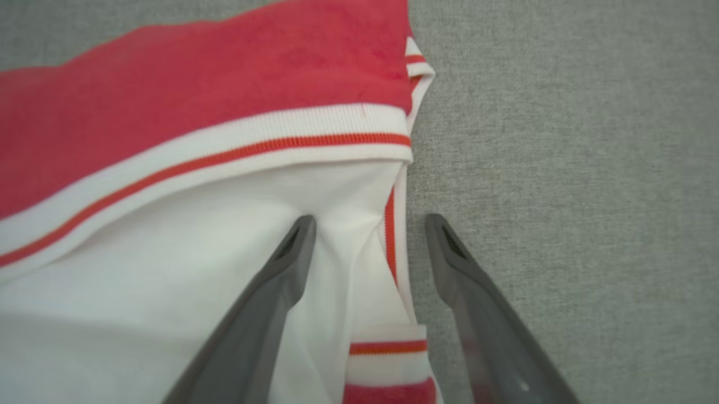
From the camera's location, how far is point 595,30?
119mm

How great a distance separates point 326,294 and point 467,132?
0.265ft

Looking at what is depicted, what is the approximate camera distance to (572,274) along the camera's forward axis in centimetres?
10.5

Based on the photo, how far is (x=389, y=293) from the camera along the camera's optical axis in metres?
0.096

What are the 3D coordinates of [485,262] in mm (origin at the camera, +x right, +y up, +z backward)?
(48, -23, -103)

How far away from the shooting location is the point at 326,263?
0.321 feet

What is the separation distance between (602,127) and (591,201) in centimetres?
3.3

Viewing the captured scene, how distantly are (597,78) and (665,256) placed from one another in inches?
3.15

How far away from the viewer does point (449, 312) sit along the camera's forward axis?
0.101 meters

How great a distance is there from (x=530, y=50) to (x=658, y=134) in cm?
6.8

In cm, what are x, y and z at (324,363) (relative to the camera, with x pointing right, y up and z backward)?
(-1.1, -5.4, -9.2)

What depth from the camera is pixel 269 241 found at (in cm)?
9.7

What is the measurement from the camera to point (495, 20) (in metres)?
0.115

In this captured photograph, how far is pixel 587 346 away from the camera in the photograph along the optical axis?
10.3cm

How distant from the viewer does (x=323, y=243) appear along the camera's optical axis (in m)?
0.099

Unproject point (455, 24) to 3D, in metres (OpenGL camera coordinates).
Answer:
(0.041, 0.074, -0.114)

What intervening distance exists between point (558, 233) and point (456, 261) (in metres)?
0.055

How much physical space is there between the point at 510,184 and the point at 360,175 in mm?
59
